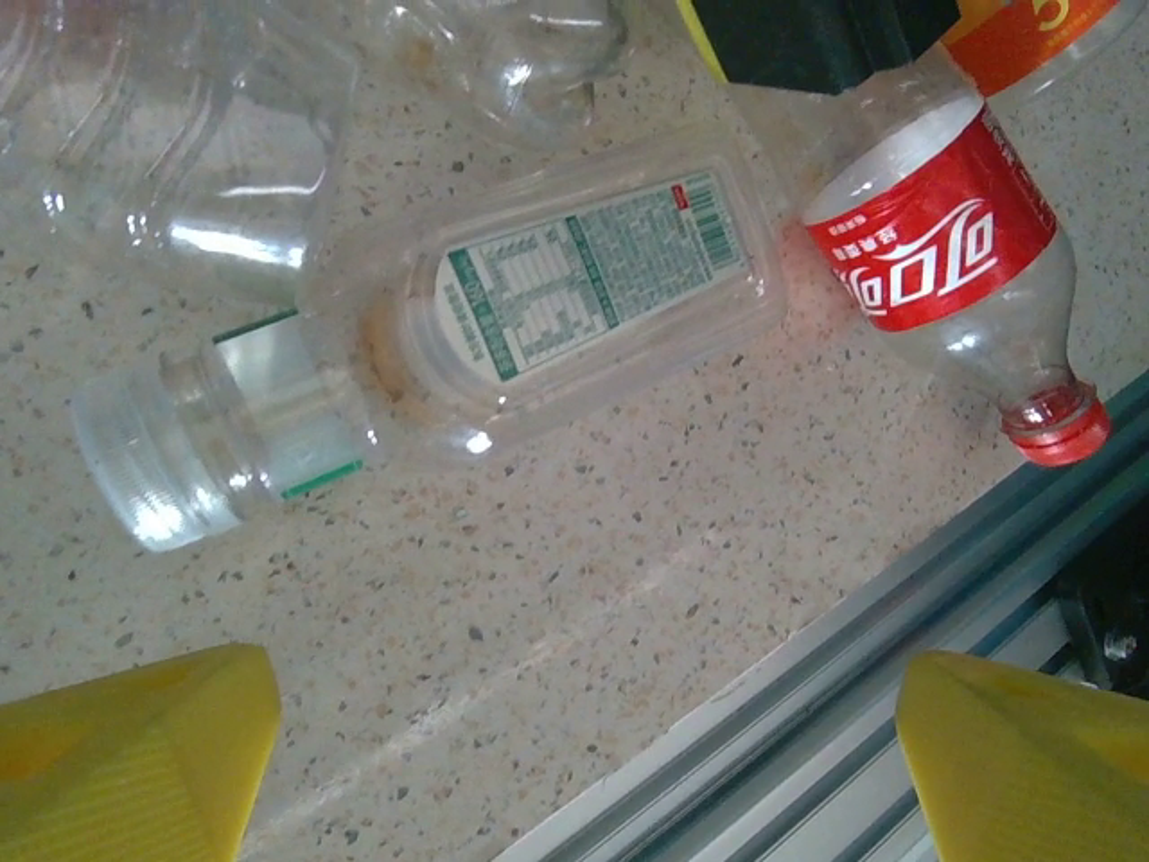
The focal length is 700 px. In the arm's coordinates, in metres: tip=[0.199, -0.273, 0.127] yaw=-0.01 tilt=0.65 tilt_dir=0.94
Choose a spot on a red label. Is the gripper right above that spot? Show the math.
Red label: at (939, 241)
Spot straight below the gripper: (422, 567)
Error right in the image ≈ 0.140 m
Error up in the image ≈ 0.094 m
Image right, in the arm's axes = (cos(yaw), sin(yaw)) = (cos(-0.01), sin(-0.01)) = (1.000, -0.010)
Image up, in the arm's axes = (-sin(yaw), cos(yaw)) = (0.010, 1.000)
Move = error right × image right + error up × image up = 0.140 × (1.000, -0.010) + 0.094 × (0.010, 1.000) = (0.141, 0.093) m
New position = tip + move = (0.199, -0.273) + (0.141, 0.093) = (0.340, -0.180) m
Distance to move = √(0.141² + 0.093²) = 0.169 m
Lined up (within 0.02 m)? 0.169 ≥ 0.02, so no
